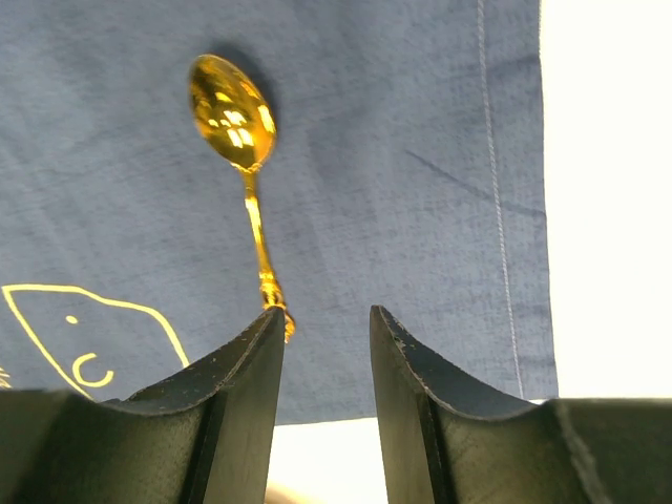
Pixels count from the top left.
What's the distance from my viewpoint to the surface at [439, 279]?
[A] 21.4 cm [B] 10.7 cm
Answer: A
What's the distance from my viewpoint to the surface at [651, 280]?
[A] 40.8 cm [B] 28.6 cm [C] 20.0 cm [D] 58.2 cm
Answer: C
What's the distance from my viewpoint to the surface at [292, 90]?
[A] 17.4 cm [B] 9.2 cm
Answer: A
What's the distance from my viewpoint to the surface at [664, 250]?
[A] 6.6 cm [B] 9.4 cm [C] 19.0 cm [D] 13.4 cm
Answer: C
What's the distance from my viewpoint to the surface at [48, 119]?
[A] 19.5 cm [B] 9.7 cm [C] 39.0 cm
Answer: A
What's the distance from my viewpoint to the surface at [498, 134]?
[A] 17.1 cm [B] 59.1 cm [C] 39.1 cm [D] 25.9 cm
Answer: A
